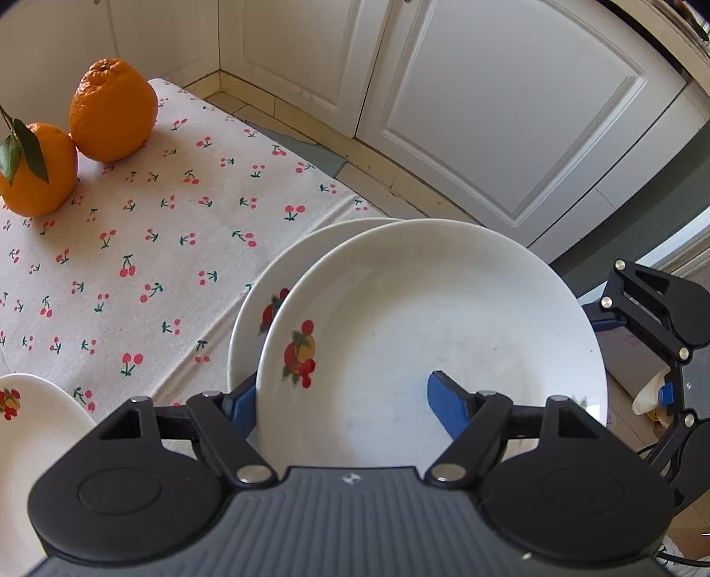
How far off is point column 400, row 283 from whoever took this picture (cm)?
16.2 centimetres.
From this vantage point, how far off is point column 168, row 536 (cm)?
3.9 centimetres.
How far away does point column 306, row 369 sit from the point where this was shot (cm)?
14.3 centimetres.
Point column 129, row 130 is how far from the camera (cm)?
19.9 centimetres.
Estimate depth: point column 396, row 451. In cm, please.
14.2 centimetres.
